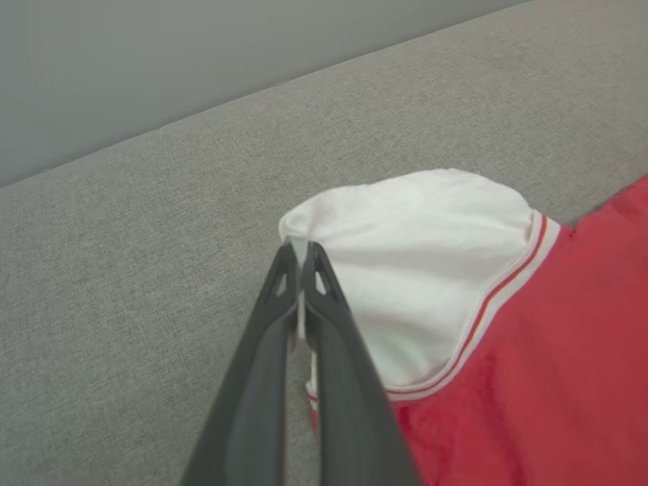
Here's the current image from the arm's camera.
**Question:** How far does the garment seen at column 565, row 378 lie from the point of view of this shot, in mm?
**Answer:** 194

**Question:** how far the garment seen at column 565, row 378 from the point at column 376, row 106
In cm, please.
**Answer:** 22.7

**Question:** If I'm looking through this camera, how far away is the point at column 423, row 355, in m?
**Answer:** 0.158

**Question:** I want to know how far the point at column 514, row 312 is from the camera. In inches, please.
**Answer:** 8.1

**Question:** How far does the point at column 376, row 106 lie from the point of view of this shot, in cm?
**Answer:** 27.8

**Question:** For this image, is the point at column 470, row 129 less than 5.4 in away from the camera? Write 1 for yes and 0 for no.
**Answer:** 0

